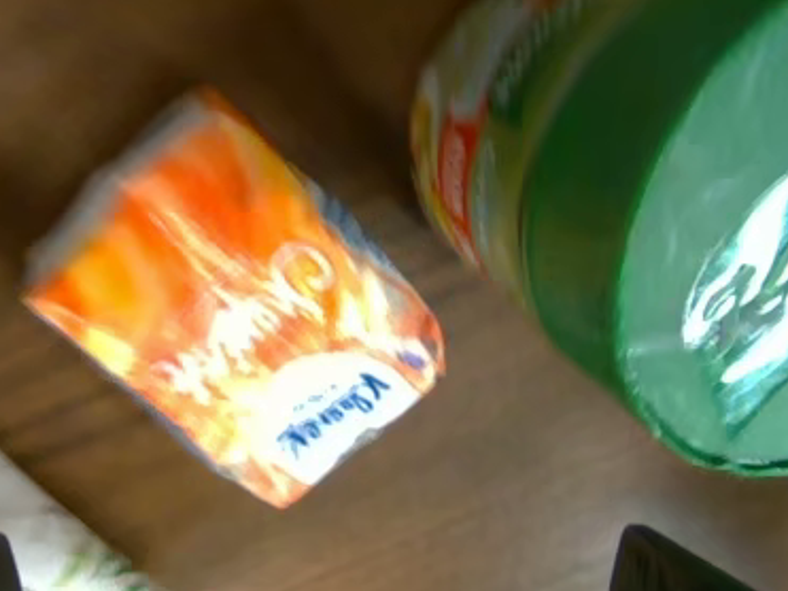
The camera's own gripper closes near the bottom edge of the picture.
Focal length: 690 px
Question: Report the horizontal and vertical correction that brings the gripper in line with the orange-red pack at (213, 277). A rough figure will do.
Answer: left 20 mm / up 22 mm

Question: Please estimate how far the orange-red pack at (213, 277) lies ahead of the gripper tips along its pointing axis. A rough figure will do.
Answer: approximately 51 mm

